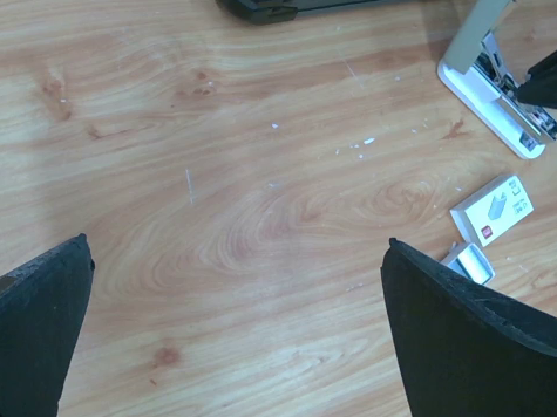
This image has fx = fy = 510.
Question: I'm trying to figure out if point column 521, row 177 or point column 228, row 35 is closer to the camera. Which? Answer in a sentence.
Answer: Point column 228, row 35 is the nearer one.

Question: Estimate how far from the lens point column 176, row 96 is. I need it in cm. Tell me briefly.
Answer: Close to 31.7cm.

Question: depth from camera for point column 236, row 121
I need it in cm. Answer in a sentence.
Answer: I'd say 32.9cm.

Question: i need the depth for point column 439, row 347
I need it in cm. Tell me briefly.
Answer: Somewhere near 11.1cm.

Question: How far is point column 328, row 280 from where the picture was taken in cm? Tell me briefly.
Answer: Around 34.1cm.

